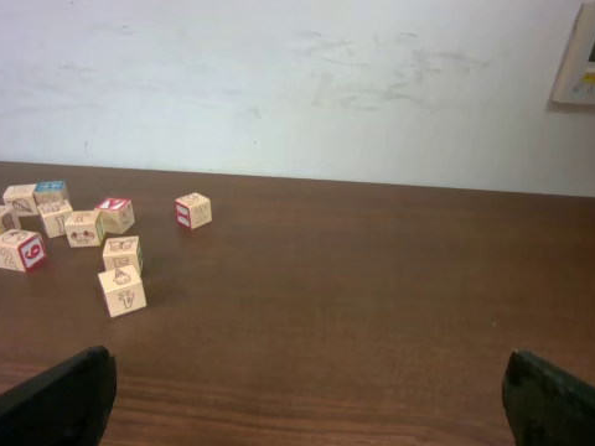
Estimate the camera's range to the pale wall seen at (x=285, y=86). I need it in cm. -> approximately 56.4 cm
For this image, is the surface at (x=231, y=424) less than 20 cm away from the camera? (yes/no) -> no
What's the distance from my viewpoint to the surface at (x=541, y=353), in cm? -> approximately 32.8 cm
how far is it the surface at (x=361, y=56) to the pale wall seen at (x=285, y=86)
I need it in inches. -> approximately 4.4 in
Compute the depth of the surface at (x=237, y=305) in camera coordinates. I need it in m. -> approximately 0.369 m
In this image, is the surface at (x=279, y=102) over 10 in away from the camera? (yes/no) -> yes
